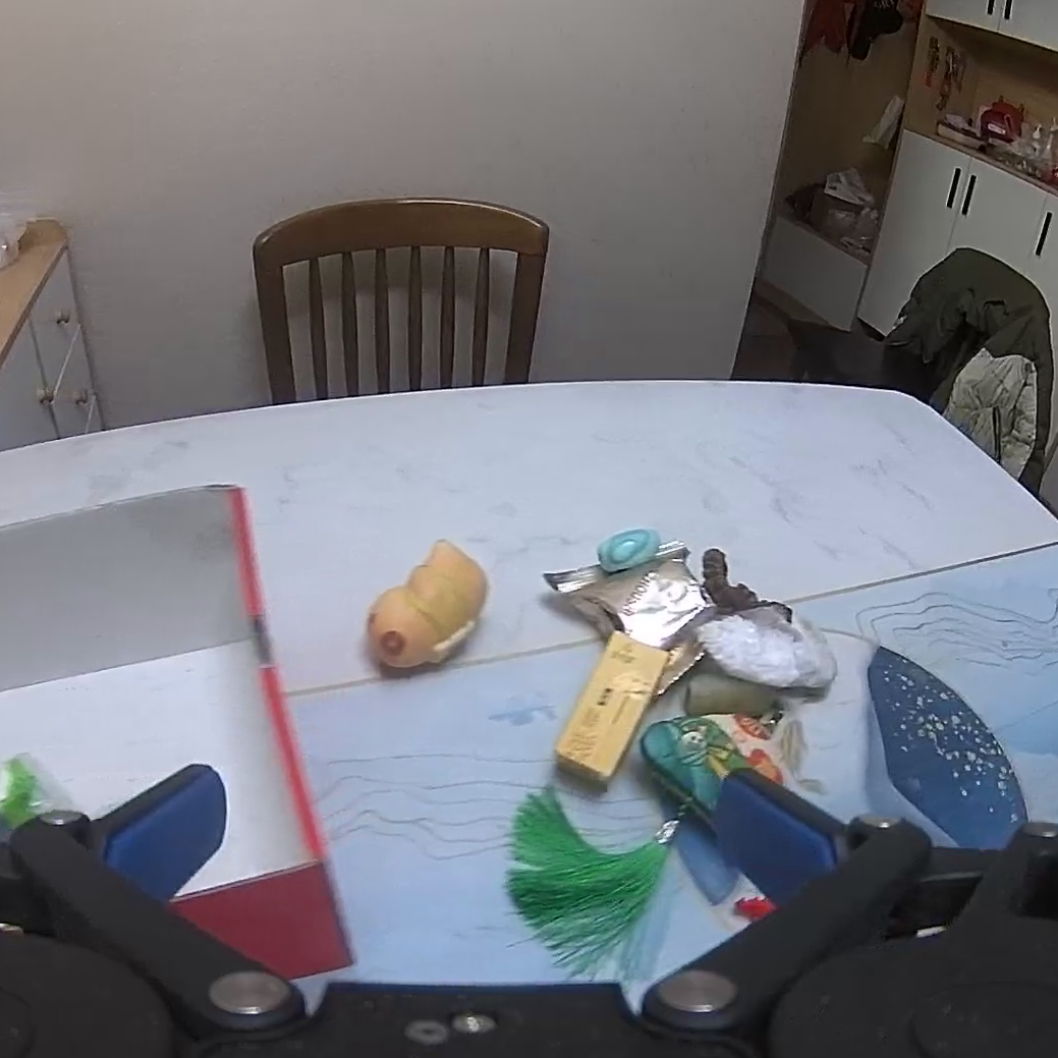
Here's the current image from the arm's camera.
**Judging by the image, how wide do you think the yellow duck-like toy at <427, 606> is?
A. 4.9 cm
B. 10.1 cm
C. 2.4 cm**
A

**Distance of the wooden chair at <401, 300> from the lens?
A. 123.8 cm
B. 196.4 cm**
A

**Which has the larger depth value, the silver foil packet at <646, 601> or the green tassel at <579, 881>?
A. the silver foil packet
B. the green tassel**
A

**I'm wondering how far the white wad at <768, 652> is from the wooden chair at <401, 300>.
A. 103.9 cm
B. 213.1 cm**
A

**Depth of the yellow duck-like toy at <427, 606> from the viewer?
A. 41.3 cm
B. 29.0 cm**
A

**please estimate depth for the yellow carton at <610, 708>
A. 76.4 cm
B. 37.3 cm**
B

